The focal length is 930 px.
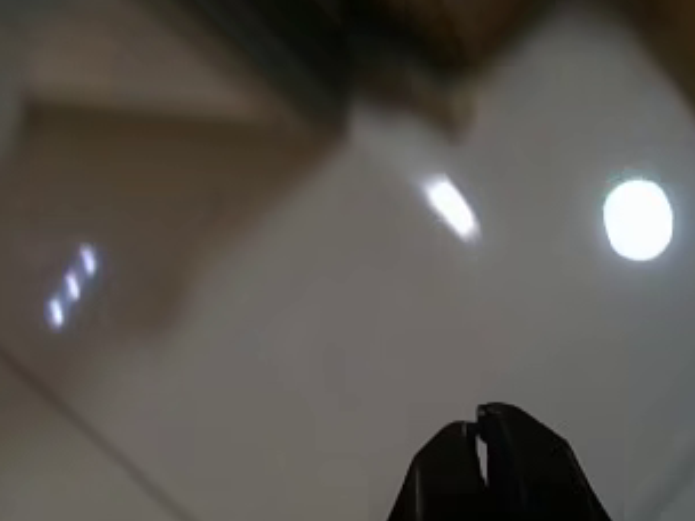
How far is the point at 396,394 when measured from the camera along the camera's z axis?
2.234ft

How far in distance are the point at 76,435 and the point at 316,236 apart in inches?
9.67

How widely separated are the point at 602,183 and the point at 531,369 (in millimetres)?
146

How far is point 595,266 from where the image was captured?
66.3 centimetres

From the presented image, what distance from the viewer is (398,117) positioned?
698 mm

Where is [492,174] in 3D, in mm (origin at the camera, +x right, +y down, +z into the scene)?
(109, -63, 681)

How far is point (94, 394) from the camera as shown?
2.396 ft

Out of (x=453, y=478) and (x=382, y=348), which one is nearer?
(x=453, y=478)

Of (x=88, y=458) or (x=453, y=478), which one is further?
(x=88, y=458)

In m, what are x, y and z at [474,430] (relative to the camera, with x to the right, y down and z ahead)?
(0.014, 0.019, 0.101)

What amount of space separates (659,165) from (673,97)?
5.2cm

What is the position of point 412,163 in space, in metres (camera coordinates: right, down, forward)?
(0.050, -0.073, 0.693)

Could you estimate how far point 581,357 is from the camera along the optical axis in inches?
25.92

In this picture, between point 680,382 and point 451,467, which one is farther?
point 680,382

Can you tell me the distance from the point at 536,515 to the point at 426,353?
60.0 cm

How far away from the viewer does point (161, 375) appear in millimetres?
721

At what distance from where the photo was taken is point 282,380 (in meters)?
0.700

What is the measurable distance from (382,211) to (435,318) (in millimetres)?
90

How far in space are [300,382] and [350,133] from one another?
0.192 metres

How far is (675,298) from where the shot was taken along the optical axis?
65.1cm

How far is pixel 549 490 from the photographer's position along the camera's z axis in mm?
86
